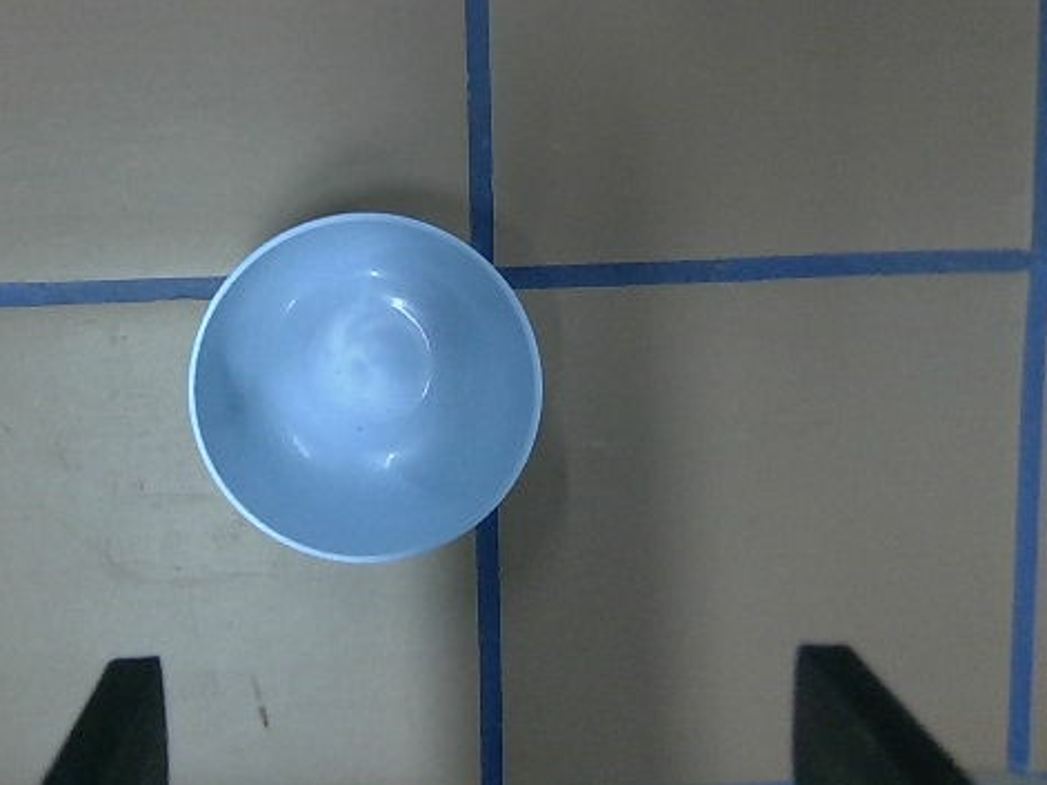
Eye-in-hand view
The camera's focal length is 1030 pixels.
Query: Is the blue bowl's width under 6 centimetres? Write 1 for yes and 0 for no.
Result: 0
